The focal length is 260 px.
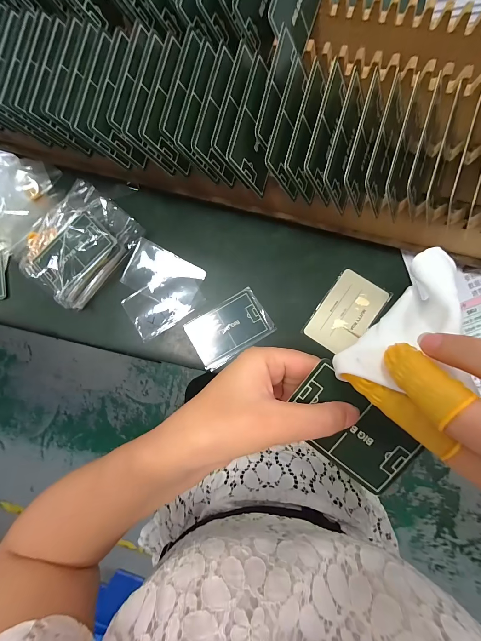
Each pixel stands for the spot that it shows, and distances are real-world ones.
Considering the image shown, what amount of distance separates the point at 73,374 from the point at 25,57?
1.126m

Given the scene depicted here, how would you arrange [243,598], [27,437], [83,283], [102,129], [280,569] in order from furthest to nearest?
[27,437] > [83,283] > [102,129] > [280,569] > [243,598]

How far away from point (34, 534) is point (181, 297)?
0.814 ft

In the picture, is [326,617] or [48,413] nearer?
[326,617]

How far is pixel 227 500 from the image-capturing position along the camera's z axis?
12.54 inches

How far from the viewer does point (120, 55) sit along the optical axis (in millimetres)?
206

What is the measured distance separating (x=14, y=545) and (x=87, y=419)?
3.370 ft

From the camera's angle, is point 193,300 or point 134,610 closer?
point 134,610

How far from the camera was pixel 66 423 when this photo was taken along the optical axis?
1.078 m

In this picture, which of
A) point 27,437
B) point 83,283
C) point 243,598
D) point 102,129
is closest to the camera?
point 243,598

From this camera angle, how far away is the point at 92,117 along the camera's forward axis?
204mm

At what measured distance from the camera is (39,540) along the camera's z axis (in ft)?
0.659

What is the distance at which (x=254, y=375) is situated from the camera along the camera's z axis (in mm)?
168

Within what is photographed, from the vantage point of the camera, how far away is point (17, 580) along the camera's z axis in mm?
190

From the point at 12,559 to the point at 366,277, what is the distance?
41.0 cm

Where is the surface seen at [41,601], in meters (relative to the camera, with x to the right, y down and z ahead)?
(-0.155, 0.220, 0.189)

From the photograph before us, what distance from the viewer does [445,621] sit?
0.177 m

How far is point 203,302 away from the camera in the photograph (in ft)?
0.989

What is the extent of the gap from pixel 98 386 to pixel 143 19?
1133 mm

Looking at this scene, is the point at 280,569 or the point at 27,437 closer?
the point at 280,569

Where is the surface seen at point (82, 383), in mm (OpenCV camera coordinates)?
(-679, 272, 1080)

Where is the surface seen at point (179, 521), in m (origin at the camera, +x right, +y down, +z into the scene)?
(-0.083, 0.272, 0.339)

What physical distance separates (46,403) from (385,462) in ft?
4.540
